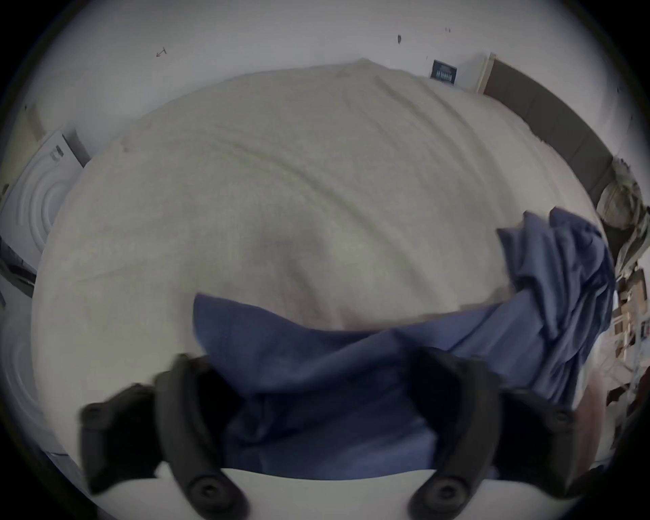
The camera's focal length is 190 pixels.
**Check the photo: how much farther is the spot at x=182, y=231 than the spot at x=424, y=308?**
2.0 centimetres

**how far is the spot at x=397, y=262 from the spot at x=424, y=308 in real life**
3.5 centimetres

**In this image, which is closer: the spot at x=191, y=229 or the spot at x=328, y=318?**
the spot at x=328, y=318

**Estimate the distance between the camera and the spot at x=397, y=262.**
12.0 centimetres

